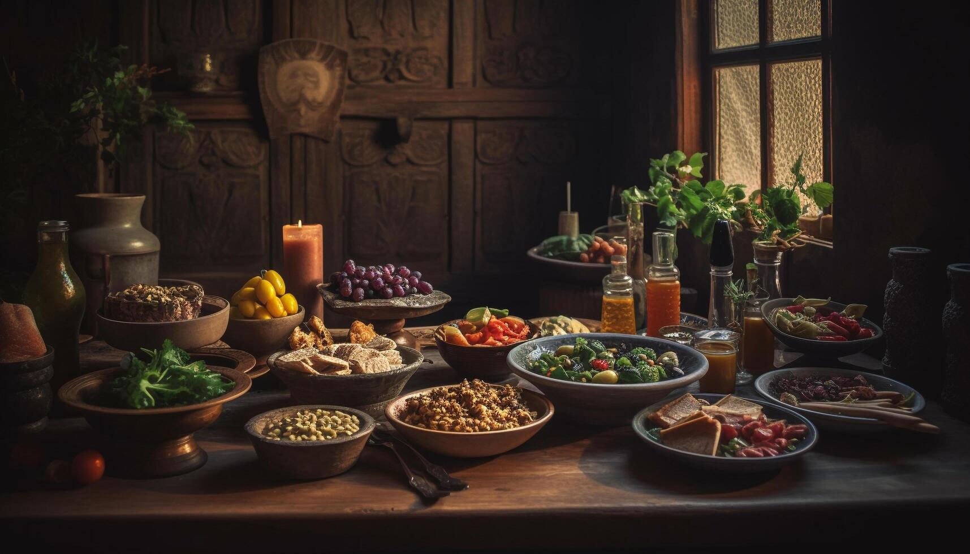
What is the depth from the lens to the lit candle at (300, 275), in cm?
261.1
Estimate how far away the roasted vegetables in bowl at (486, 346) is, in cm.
234.8
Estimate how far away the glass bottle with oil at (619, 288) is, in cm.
251.4
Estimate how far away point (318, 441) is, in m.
1.698
